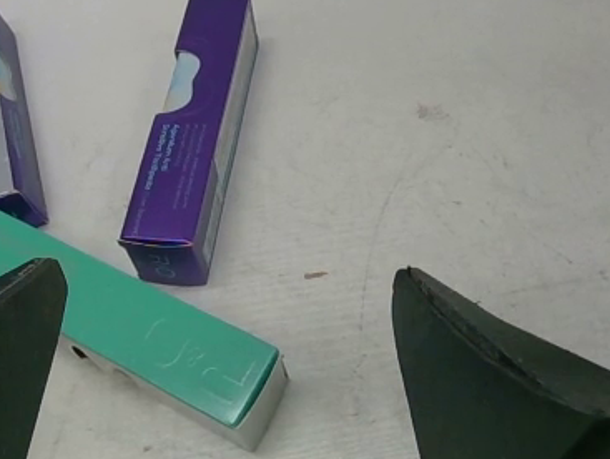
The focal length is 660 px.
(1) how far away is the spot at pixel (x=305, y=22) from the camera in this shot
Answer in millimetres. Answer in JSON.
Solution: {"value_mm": 458}
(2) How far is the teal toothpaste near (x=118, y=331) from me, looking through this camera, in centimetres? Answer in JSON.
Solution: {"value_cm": 30}
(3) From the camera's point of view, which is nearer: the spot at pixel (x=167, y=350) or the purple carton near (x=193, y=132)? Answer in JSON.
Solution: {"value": "spot at pixel (x=167, y=350)"}
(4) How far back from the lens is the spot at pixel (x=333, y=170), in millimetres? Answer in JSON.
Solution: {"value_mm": 392}
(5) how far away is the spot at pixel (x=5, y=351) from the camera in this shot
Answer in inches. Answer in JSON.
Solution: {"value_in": 4}
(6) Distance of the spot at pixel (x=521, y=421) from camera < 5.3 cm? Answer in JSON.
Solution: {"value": false}
